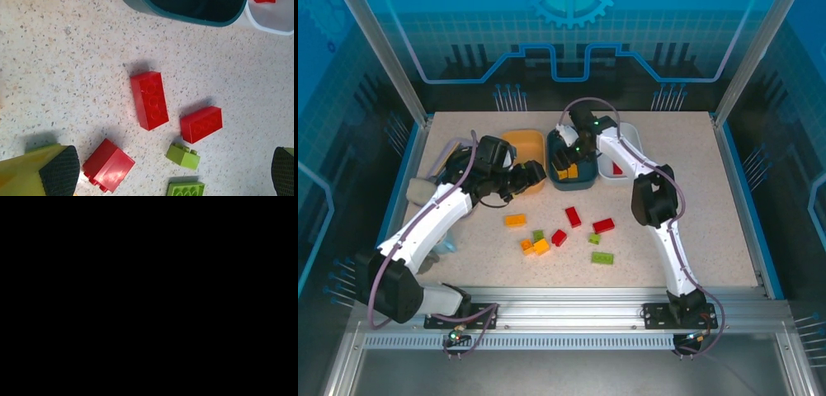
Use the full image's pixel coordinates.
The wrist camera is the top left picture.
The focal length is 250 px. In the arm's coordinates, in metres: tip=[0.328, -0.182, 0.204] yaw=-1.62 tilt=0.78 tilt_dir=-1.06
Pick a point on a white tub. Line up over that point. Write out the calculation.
White tub: at (280, 18)
Spot straight below the gripper: (48, 89)
Offset right in the picture ≈ 0.354 m
Offset up in the picture ≈ 0.090 m
Picture right, in the arm's axes = (cos(yaw), sin(yaw)) = (cos(-1.62), sin(-1.62)) = (-0.049, -0.999)
Picture up, in the arm's axes = (-sin(yaw), cos(yaw)) = (0.999, -0.049)
Move = offset right × picture right + offset up × picture up = 0.354 × (-0.049, -0.999) + 0.090 × (0.999, -0.049) = (0.073, -0.358) m
New position = tip + move = (0.328, -0.182) + (0.073, -0.358) = (0.401, -0.540) m
Distance to move = √(0.073² + (-0.358)²) = 0.365 m
Lined up already (within 0.02 m)? 0.365 ≥ 0.02, so no
